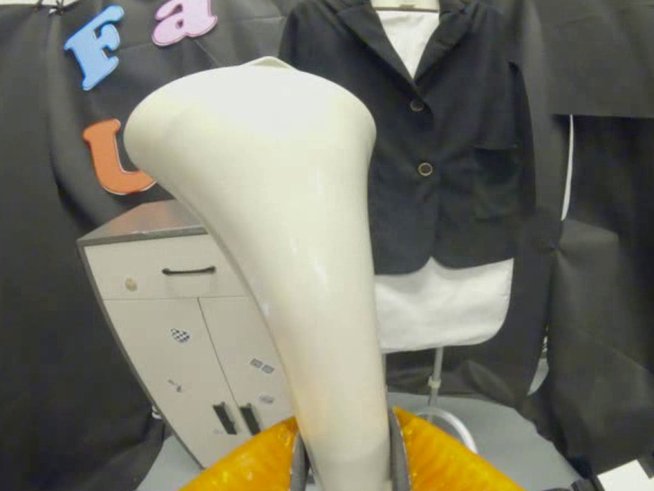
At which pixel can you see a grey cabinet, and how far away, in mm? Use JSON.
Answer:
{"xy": [187, 322], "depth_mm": 688}

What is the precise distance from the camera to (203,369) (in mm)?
741

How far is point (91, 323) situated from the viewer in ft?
3.310

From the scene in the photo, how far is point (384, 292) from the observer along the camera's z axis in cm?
59.9

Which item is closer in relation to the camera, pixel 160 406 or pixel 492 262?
pixel 492 262

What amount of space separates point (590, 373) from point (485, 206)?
0.937 m

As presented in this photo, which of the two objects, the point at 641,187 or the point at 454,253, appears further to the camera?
the point at 641,187

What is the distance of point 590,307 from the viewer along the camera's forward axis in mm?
947

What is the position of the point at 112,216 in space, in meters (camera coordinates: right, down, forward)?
(-0.696, -0.118, 1.016)

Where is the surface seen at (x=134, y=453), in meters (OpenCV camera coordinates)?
(-0.792, 0.915, 1.039)

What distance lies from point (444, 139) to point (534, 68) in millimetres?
786

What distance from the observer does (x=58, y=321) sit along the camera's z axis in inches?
34.75

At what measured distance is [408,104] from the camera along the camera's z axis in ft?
1.774

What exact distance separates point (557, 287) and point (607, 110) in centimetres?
72.0

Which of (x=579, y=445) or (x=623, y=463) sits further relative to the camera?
(x=579, y=445)

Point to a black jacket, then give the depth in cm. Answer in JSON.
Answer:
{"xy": [450, 131], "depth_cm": 55.2}

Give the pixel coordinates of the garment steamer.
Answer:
(288,232)

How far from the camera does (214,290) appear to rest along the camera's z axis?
0.661m

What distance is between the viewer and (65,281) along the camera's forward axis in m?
0.927

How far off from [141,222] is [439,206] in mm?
582

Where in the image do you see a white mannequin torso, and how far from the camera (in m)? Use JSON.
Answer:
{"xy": [441, 302], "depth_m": 0.603}
